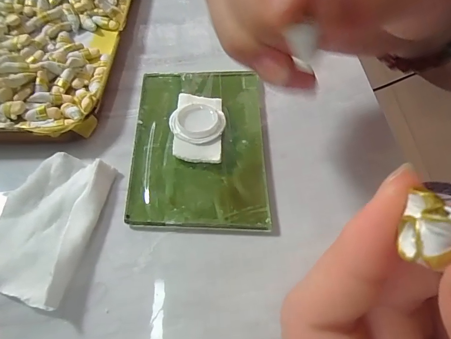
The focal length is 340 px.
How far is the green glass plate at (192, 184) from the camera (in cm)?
17.8
